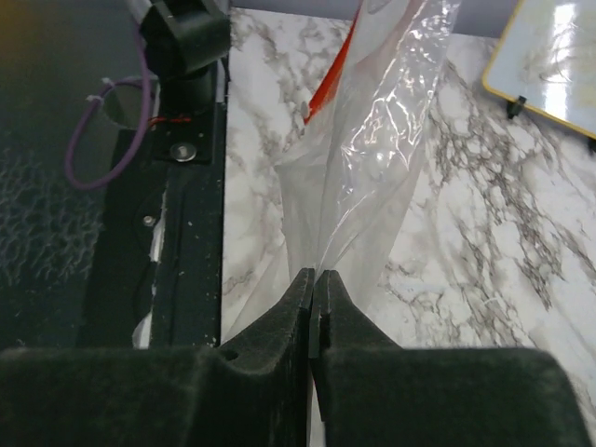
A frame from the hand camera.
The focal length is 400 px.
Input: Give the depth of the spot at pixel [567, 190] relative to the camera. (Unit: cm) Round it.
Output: 56 cm
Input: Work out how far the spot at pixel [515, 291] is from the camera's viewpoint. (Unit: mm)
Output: 460 mm
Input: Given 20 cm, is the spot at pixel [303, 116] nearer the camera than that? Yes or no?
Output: no
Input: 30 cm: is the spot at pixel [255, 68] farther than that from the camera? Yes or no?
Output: yes
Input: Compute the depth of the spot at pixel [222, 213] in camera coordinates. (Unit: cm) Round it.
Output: 48 cm
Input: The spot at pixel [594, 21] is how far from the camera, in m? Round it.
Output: 0.57 m
